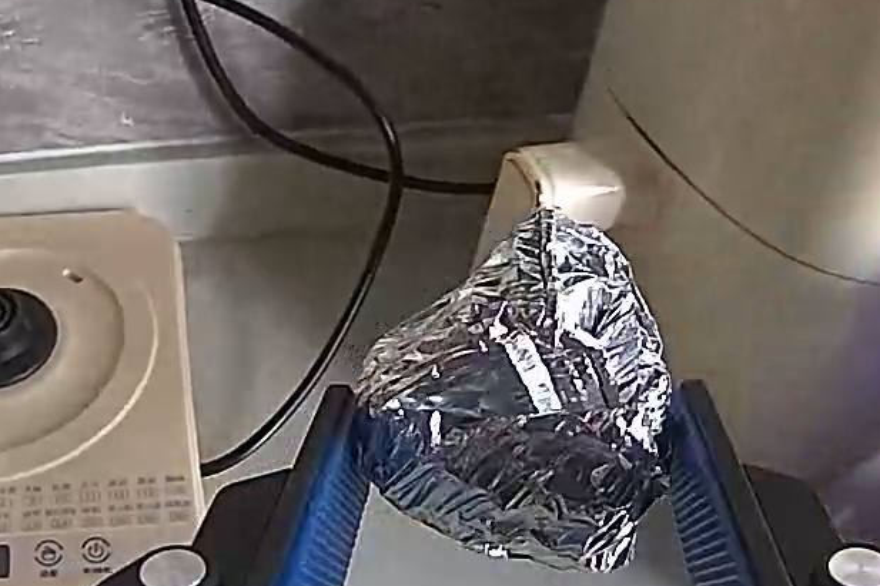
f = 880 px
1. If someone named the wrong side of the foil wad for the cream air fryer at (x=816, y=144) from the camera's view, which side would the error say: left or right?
Left.
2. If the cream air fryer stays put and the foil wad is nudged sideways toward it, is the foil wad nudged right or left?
Right.
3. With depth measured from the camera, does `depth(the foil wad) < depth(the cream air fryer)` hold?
Yes.
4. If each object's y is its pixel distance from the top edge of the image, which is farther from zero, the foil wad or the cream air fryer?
The foil wad.
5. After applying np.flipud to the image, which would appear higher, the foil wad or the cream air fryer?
The foil wad.
